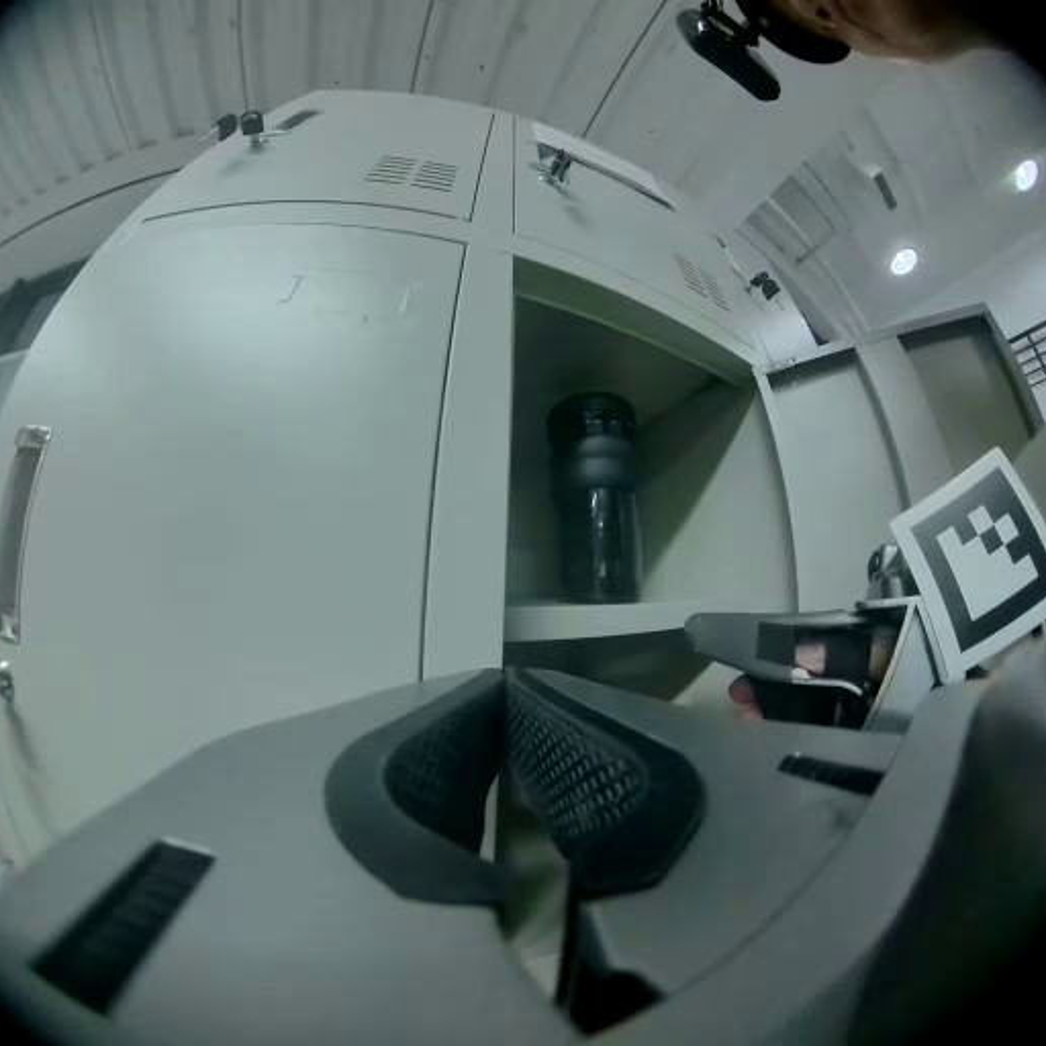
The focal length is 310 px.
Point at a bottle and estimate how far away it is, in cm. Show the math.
Position in the image: (597, 499)
Edge pixels: (554, 499), (636, 497)
Span in the image = sqrt((636 - 554)^2 + (499 - 497)^2) = 82 px
Physical span: about 7.2 cm
Depth = focal length * physical span / span in the image = 310 * 7.2 / 82 = 27.2 cm
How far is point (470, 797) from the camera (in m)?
0.079
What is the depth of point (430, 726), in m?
0.069
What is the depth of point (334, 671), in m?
0.093
